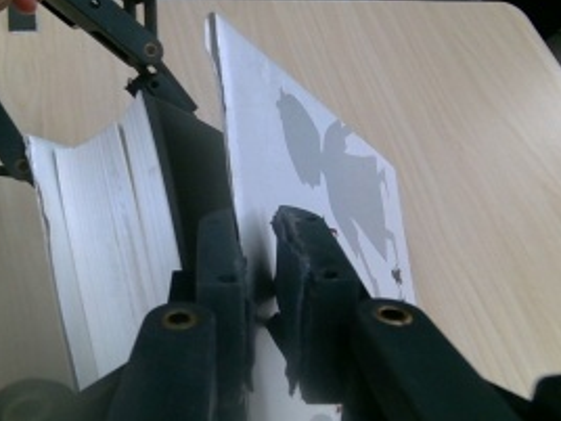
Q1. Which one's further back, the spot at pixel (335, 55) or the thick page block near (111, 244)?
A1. The spot at pixel (335, 55).

